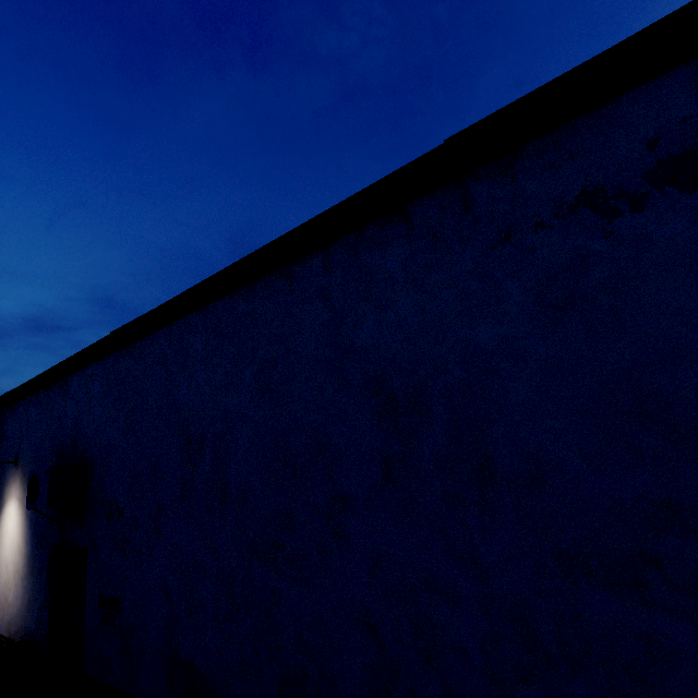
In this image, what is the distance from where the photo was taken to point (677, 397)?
174 centimetres

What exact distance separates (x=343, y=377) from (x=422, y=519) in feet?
3.85

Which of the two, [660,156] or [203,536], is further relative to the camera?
[203,536]

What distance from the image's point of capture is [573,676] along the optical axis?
1.81 m

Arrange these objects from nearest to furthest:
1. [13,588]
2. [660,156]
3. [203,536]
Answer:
[660,156] < [203,536] < [13,588]

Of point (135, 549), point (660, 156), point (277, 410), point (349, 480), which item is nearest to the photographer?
point (660, 156)

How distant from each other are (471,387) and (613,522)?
38.8 inches

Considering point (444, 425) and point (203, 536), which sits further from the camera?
point (203, 536)

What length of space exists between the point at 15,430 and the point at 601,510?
372 inches

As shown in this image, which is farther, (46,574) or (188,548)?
(46,574)

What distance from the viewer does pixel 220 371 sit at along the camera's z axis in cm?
371

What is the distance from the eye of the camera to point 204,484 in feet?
11.8

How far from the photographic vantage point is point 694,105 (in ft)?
6.12

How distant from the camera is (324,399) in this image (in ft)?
9.59

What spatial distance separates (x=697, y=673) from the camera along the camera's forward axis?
1580 millimetres

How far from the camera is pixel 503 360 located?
2207mm

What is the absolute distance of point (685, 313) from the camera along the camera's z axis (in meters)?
1.77

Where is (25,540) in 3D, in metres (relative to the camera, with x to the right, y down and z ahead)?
(-5.47, 3.23, 5.90)

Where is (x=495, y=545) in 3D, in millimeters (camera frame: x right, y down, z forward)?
(878, 1178, 2088)

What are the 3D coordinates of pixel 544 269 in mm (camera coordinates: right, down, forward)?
(1205, -487, 2148)

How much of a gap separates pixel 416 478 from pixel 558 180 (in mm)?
2131

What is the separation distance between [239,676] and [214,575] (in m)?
0.81

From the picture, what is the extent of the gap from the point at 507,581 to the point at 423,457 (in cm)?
82
